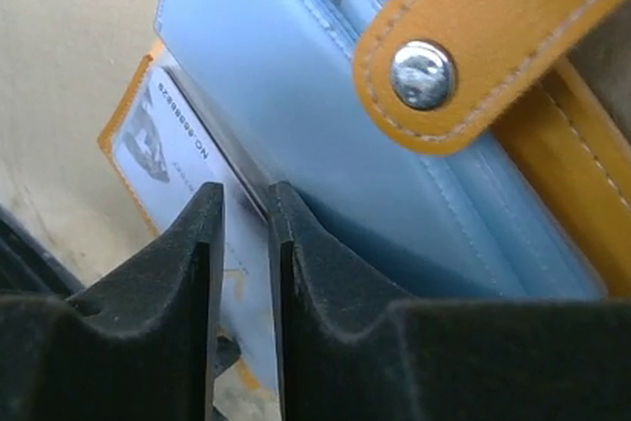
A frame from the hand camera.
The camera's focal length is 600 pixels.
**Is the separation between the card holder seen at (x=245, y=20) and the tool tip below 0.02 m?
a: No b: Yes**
a

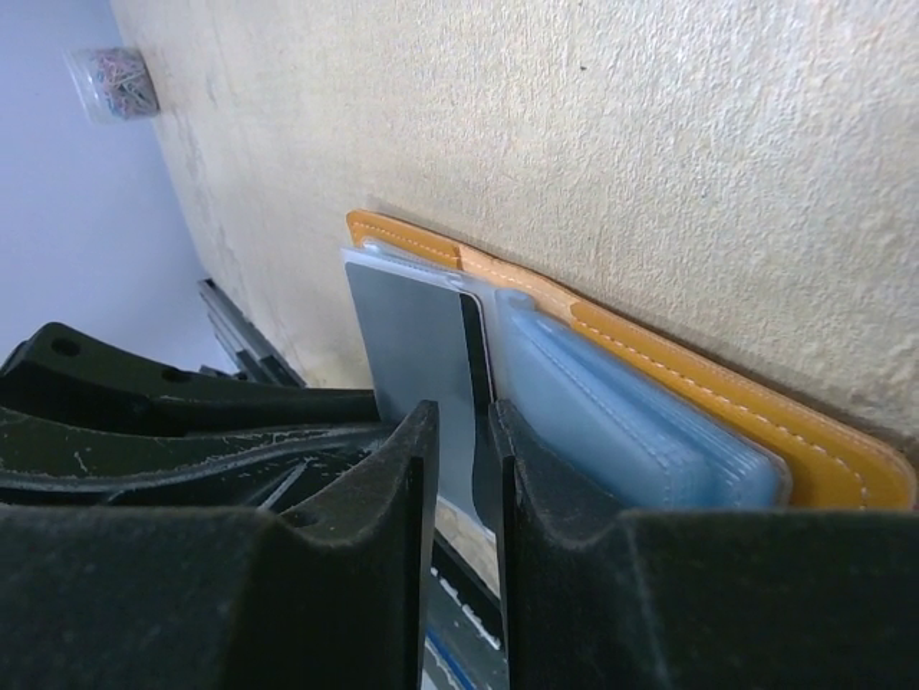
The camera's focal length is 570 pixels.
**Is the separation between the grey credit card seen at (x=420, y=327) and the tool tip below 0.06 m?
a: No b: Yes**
b

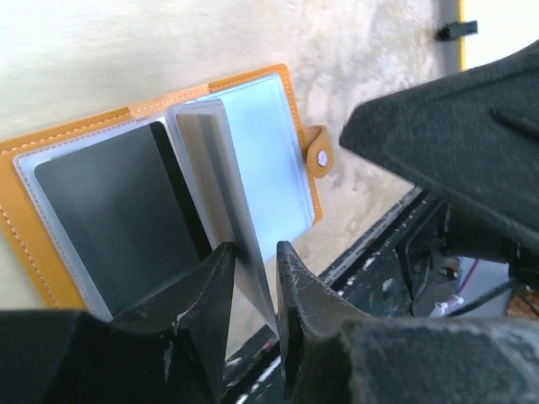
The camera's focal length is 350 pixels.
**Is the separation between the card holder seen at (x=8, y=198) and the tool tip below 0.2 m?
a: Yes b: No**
a

